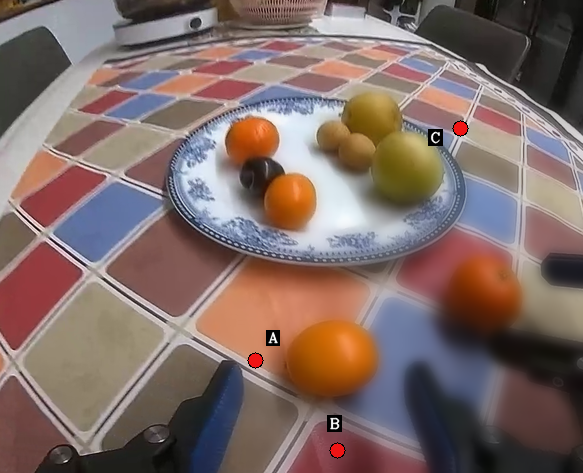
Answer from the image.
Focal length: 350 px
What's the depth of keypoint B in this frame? Around 12.1 cm.
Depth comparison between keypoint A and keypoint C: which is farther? Keypoint C.
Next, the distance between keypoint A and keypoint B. About 5.5 cm, straight-line.
